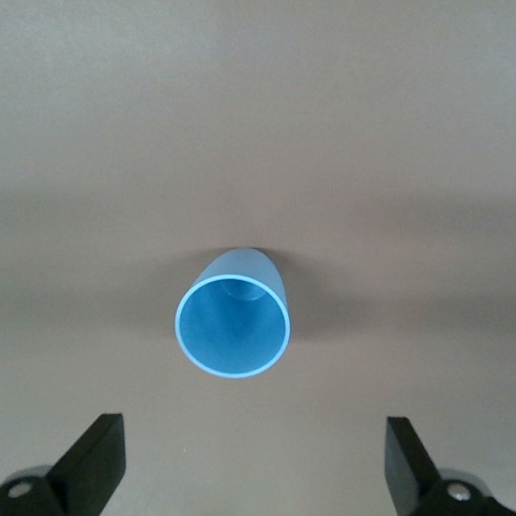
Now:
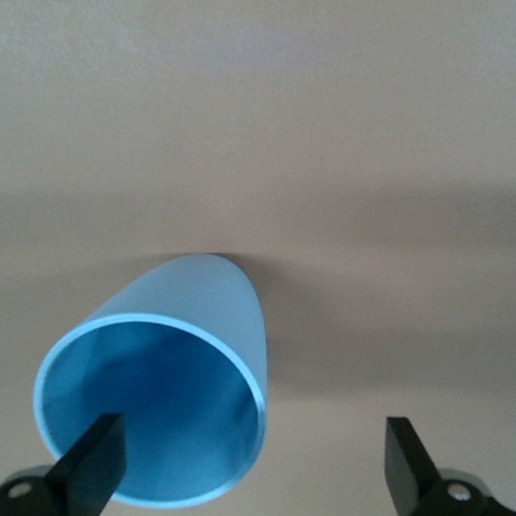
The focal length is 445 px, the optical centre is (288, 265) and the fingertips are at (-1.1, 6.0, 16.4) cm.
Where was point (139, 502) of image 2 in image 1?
[220, 373]
